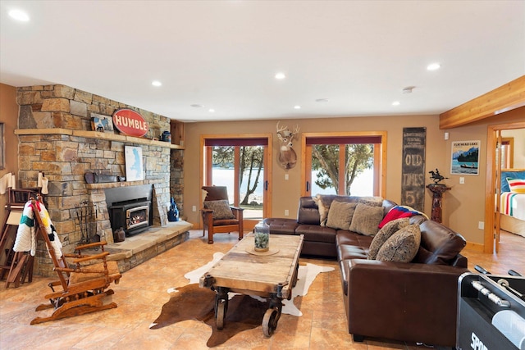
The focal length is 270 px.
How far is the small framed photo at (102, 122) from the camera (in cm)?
392.4
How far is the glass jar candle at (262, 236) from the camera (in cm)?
293.6
